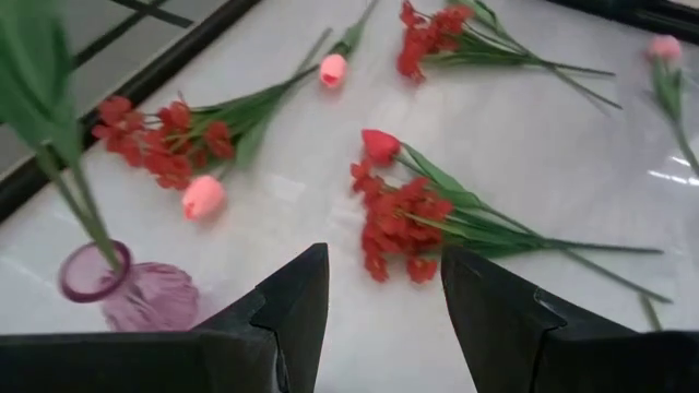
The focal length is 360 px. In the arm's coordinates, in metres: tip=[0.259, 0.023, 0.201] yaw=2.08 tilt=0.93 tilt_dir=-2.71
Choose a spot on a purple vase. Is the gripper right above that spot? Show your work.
Purple vase: at (146, 294)
Going straight down, the gripper lands at: (342, 363)
Offset right in the picture ≈ -0.131 m
Offset up in the picture ≈ 0.028 m
Picture right, in the arm's axes = (cos(yaw), sin(yaw)) = (cos(2.08), sin(2.08)) = (-0.487, 0.873)
Picture up, in the arm's axes = (-sin(yaw), cos(yaw)) = (-0.873, -0.487)
Move = offset right * picture right + offset up * picture up = -0.131 * (-0.487, 0.873) + 0.028 * (-0.873, -0.487) = (0.039, -0.128) m
Goal = tip + move = (0.259, 0.023) + (0.039, -0.128) = (0.298, -0.105) m
Length of the move = sqrt(0.039^2 + (-0.128)^2) = 0.134 m
Lined up (within 0.02 m)? 0.134 >= 0.02, so no
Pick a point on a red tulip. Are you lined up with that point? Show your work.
Red tulip: at (382, 143)
Going straight down, the gripper lands at: (342, 363)
Offset right in the picture ≈ 0.036 m
Offset up in the picture ≈ 0.203 m
Picture right, in the arm's axes = (cos(yaw), sin(yaw)) = (cos(2.08), sin(2.08)) = (-0.487, 0.873)
Picture up, in the arm's axes = (-sin(yaw), cos(yaw)) = (-0.873, -0.487)
Move = offset right * picture right + offset up * picture up = 0.036 * (-0.487, 0.873) + 0.203 * (-0.873, -0.487) = (-0.195, -0.067) m
Goal = tip + move = (0.259, 0.023) + (-0.195, -0.067) = (0.064, -0.044) m
Length of the move = sqrt((-0.195)^2 + (-0.067)^2) = 0.206 m
Lined up (within 0.02 m)? 0.206 >= 0.02, so no
